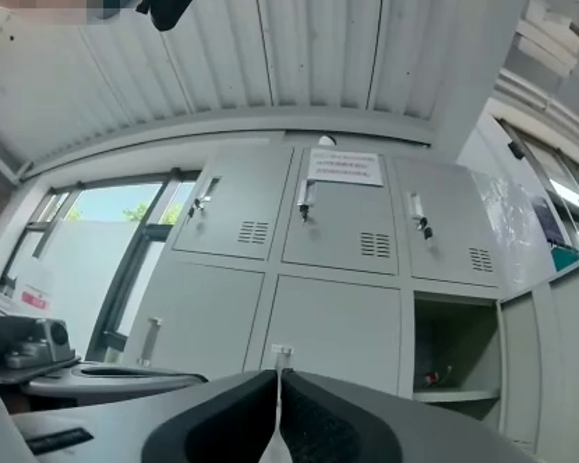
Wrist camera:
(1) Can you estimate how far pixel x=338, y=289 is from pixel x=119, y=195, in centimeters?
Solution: 242.8 centimeters
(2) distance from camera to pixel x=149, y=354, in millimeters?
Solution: 340 millimeters
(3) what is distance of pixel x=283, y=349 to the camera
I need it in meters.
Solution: 0.351 meters
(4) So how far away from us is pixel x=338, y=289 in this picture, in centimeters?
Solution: 41.2 centimeters
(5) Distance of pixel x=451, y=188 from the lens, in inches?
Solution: 22.2 inches
